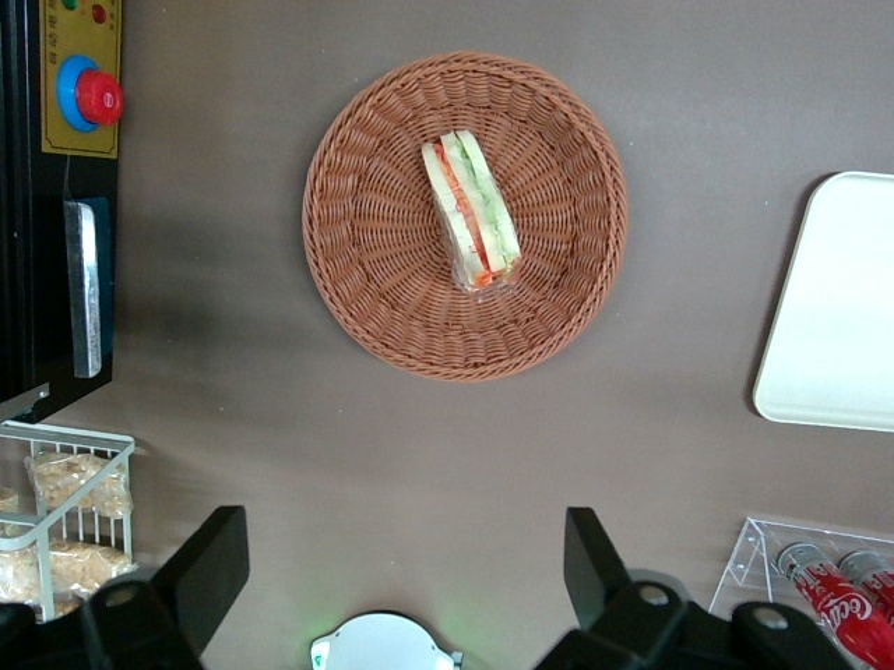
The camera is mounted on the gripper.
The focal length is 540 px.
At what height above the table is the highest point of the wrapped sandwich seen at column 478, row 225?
Its top is 3.8 inches up.

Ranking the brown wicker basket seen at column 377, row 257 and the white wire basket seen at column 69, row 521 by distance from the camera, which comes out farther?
The white wire basket is farther.

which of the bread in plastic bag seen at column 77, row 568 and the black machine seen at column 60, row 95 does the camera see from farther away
The bread in plastic bag is the more distant one.

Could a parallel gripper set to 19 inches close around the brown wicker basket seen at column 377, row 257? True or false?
True

